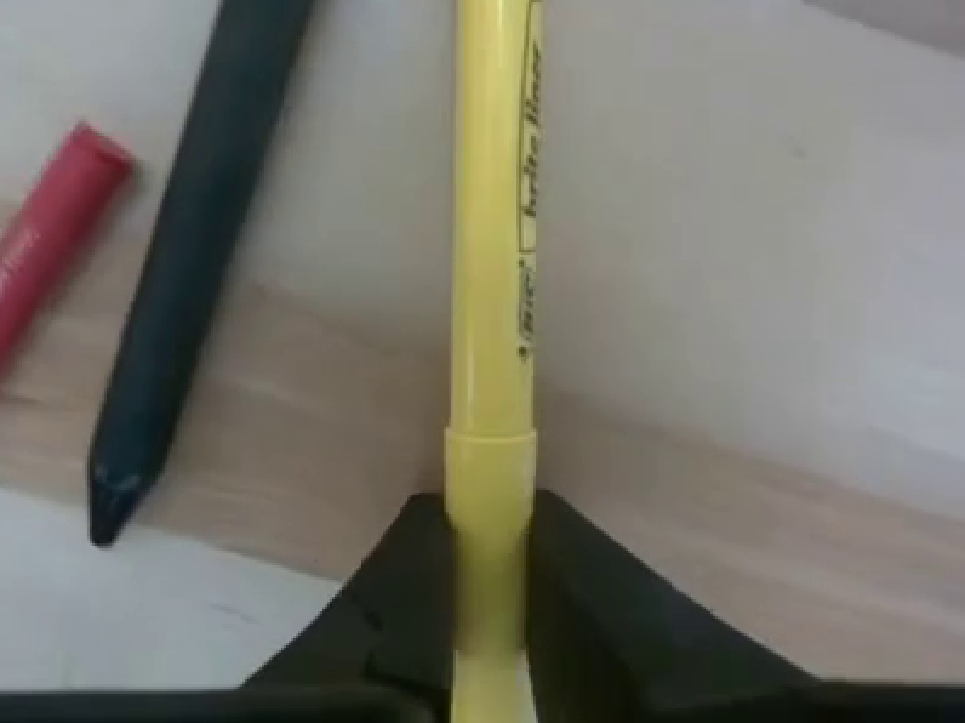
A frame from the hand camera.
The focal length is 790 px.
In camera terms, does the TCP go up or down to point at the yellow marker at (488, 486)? Up from the camera's view.
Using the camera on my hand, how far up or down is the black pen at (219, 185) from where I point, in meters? Jog 0.047 m up.
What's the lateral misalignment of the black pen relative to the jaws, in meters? Looks like 0.031 m to the left.
